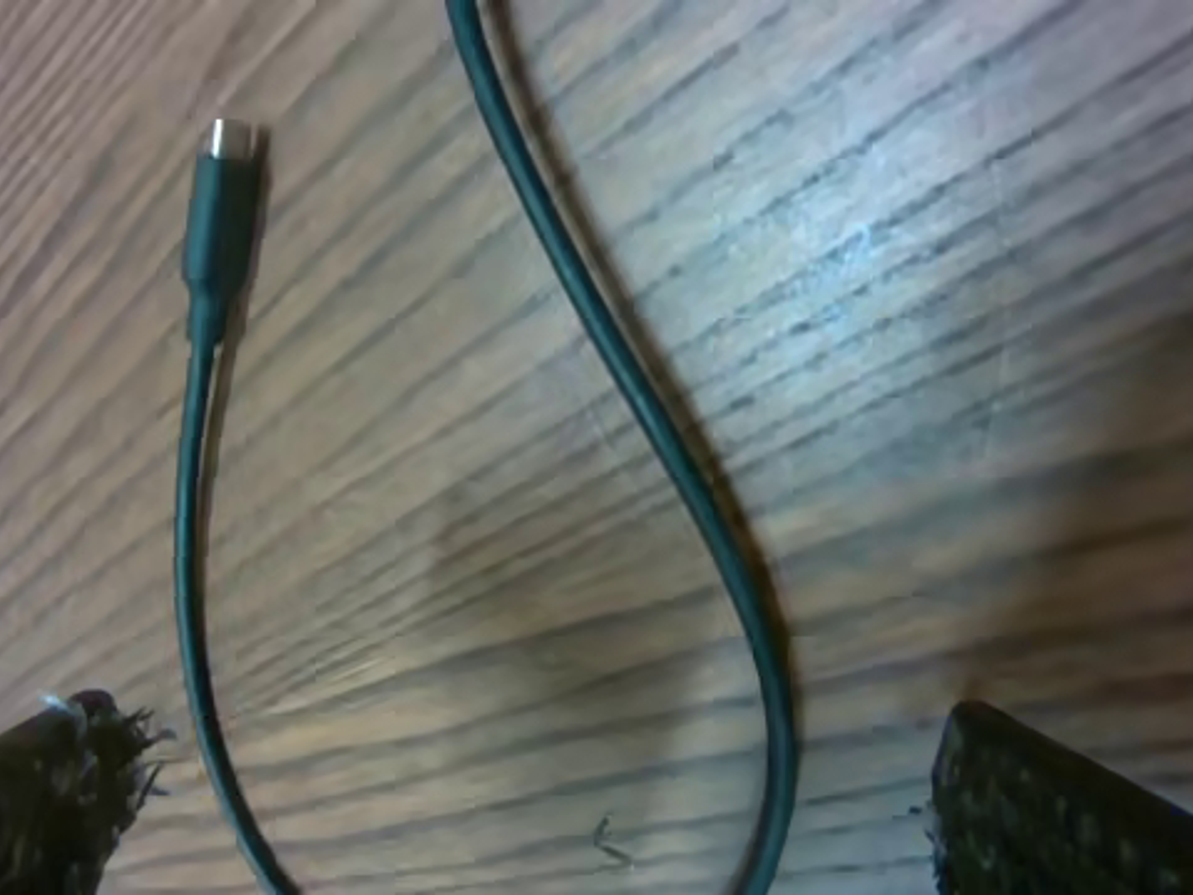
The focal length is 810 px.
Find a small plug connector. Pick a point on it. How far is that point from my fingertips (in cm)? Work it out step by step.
Where the fingertips would meet: at (545, 740), depth ≈ 9.5 cm
Small plug connector: at (224, 197), depth ≈ 14.4 cm
Forward = object depth - fingertip depth = 14.4 - 9.5 = 4.9 cm
Right of the fingertips ≈ -5.8 cm
Down from the fingertips ≈ -7.9 cm
Distance = sqrt(forward^2 + right^2 + down^2) = sqrt(4.9^2 + (-5.8)^2 + (-7.9)^2) = 11.0 cm
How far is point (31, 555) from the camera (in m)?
0.202
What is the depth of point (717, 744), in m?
0.125
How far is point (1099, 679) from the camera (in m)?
0.100
